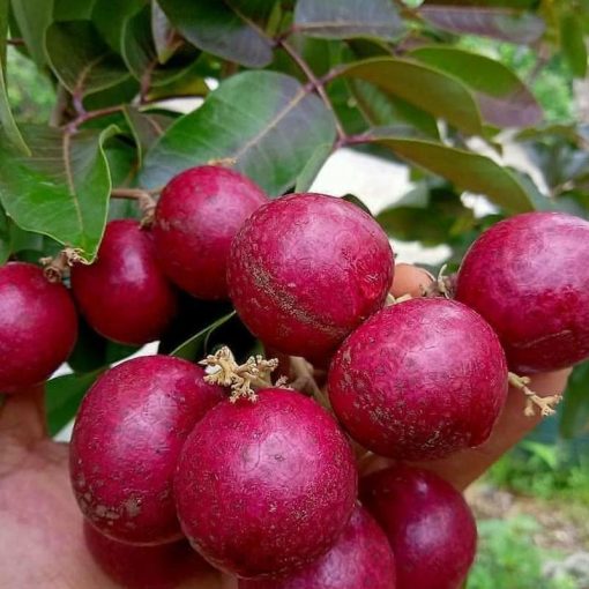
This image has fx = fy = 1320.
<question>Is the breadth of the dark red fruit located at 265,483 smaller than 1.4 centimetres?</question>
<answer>No</answer>
